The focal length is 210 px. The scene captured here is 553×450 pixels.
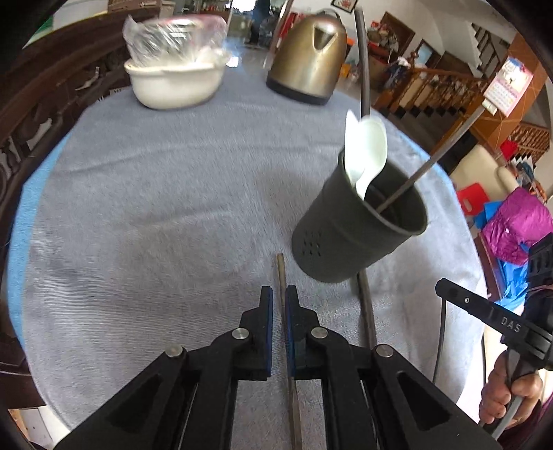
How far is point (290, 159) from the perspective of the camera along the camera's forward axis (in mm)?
288

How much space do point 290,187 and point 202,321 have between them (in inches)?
7.30

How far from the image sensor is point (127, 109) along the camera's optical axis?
0.851 feet

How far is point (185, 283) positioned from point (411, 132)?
3.059 meters

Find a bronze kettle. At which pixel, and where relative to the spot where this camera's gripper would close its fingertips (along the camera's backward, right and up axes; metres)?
(308,59), offset (-0.185, 0.064, 0.395)

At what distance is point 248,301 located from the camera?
0.584 ft

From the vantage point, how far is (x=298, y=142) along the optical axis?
1.050 ft

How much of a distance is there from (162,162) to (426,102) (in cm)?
379.2

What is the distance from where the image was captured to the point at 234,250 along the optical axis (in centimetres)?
19.8

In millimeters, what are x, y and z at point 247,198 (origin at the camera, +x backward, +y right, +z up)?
(-233, -32, 44)

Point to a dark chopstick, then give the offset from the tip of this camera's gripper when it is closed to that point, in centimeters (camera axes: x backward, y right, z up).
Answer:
[281, 276], offset (-6.6, 0.5, -0.1)

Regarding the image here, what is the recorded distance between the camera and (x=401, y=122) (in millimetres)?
2270

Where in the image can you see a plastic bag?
[172, 43]

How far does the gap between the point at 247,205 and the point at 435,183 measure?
487mm

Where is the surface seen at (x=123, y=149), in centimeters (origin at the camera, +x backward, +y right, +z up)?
(-21.6, -20.9, 12.0)

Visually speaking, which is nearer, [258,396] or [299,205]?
[258,396]

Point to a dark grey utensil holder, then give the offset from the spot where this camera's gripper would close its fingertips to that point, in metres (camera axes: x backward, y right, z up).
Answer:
(359, 225), offset (-0.003, 0.056, 0.043)

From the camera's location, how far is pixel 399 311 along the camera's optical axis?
0.713 ft

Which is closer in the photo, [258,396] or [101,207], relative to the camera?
[258,396]

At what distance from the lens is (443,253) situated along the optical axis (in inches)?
12.02

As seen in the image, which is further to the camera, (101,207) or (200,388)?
(101,207)
